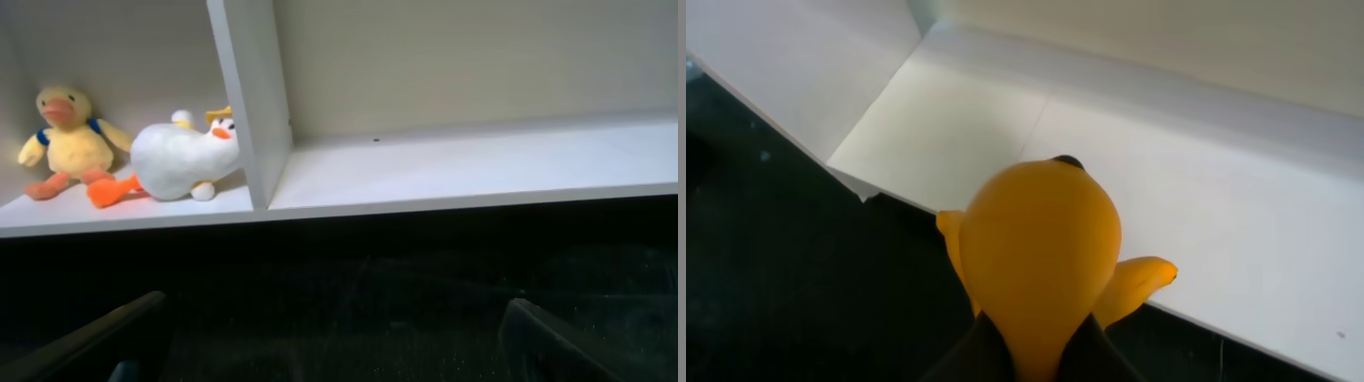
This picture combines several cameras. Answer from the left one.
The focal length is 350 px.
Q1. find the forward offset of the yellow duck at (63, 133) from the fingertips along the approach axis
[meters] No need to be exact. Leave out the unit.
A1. 0.31

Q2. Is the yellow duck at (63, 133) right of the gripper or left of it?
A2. left

